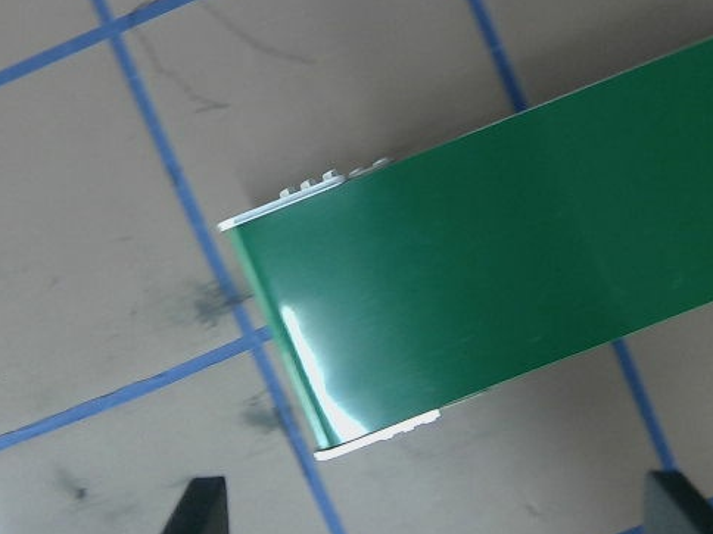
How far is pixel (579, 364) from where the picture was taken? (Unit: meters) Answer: approximately 0.485 meters
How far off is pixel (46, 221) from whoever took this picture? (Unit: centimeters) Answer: approximately 49.5 centimeters
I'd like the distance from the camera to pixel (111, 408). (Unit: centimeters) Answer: approximately 50.7 centimeters
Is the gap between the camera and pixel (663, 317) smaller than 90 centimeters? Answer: yes
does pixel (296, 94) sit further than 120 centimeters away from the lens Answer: no
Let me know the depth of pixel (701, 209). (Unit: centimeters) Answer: approximately 40.3 centimeters
